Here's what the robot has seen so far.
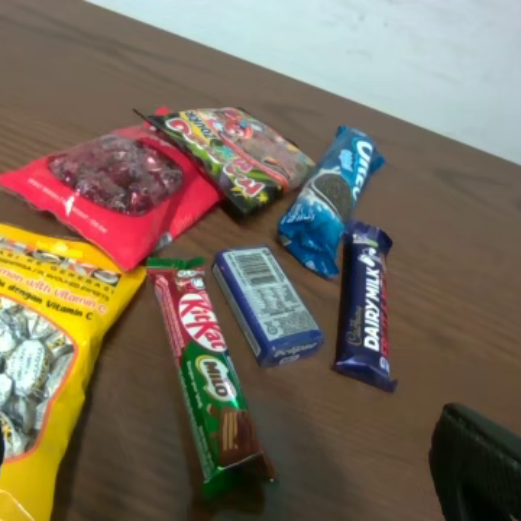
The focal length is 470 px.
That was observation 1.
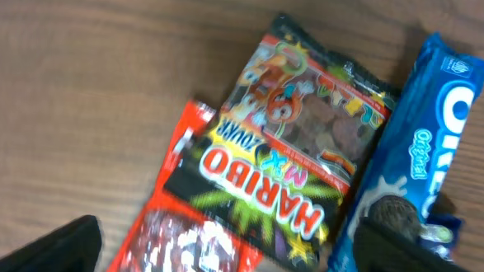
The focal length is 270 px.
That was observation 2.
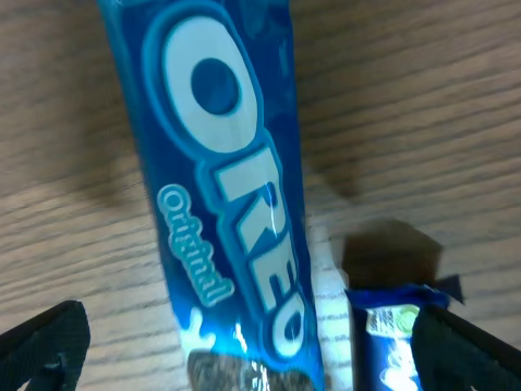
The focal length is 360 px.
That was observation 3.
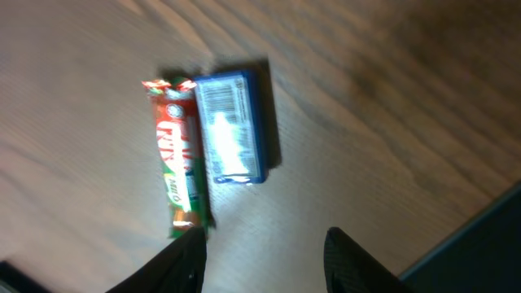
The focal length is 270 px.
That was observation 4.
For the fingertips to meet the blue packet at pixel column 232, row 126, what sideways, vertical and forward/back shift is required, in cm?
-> left by 1.9cm, up by 0.7cm, forward by 9.2cm
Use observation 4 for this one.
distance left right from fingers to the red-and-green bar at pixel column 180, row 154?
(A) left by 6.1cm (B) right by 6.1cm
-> A
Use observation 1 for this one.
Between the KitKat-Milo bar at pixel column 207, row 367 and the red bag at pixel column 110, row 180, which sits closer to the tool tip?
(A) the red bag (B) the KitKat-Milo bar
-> B
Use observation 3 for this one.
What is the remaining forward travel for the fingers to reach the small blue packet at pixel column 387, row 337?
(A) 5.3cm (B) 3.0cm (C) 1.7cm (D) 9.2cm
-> C
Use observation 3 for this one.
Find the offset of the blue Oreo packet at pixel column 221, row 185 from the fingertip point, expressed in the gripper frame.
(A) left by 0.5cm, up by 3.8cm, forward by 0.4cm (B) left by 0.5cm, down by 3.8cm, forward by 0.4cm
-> A
